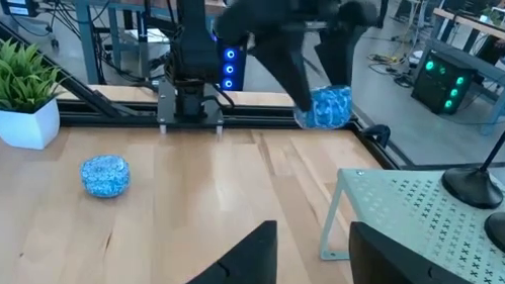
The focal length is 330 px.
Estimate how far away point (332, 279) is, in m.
0.419
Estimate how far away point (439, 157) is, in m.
2.580
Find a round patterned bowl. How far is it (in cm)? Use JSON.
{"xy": [103, 170], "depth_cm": 45.2}
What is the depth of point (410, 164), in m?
2.407
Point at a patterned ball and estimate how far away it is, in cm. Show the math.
Position in the image: (329, 115)
Opposite edges: (323, 87), (323, 128)
Apparent size = 128 - 87 = 41 px
Real size ≈ 4.1 cm
Depth = focal length · real size / apparent size = 330 · 4.1 / 41 = 33.0 cm
